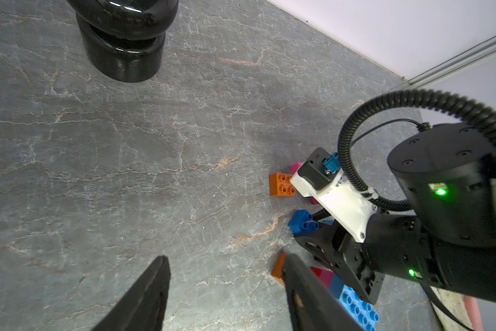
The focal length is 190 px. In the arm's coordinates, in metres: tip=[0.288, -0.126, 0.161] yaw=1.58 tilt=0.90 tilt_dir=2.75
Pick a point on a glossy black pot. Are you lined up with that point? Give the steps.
Glossy black pot: pixel (126, 17)
Going straight down, the gripper lands at: (167, 245)
Gap right in the picture ≈ -0.069 m
Gap up in the picture ≈ 0.185 m
Picture right, in the arm's axes = (cos(yaw), sin(yaw)) = (cos(1.58), sin(1.58)) = (-0.009, 1.000)
Picture up, in the arm's axes = (-sin(yaw), cos(yaw)) = (-1.000, -0.009)
Move = gap right × picture right + gap up × picture up = -0.069 × (-0.009, 1.000) + 0.185 × (-1.000, -0.009) = (-0.184, -0.071) m
Goal = tip + move = (0.288, -0.126) + (-0.184, -0.071) = (0.104, -0.197) m
Distance to move = √((-0.184)² + (-0.071)²) = 0.197 m
Lined up (within 0.02 m)? 0.197 ≥ 0.02, so no
